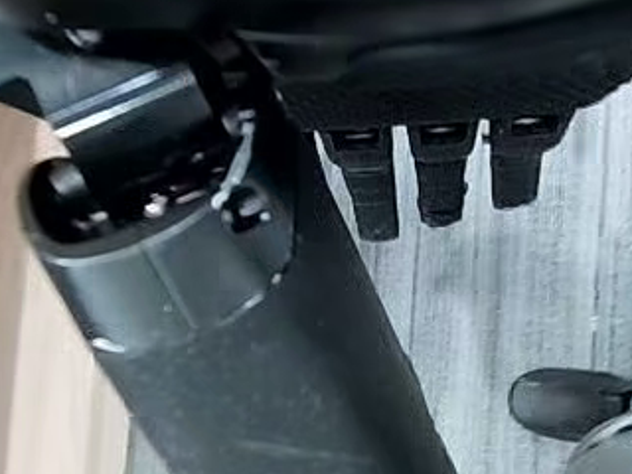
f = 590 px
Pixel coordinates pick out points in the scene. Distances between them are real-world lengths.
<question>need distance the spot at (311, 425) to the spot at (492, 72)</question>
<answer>4.6 centimetres</answer>
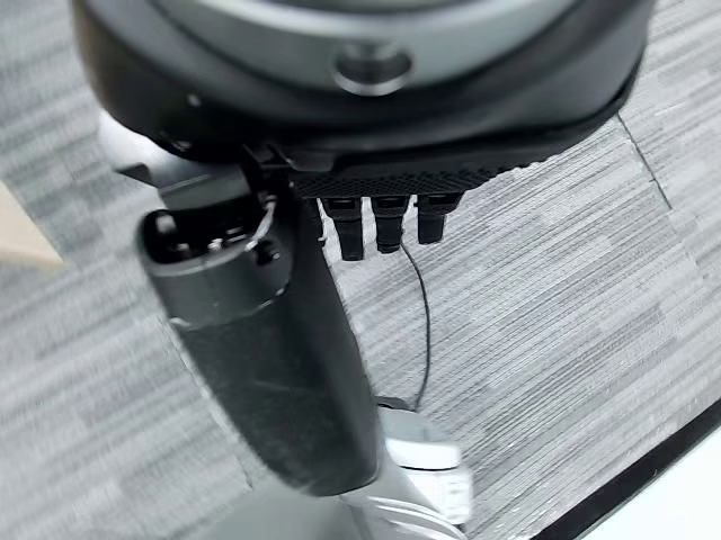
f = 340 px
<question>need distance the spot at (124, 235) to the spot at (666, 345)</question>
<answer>104.9 centimetres</answer>
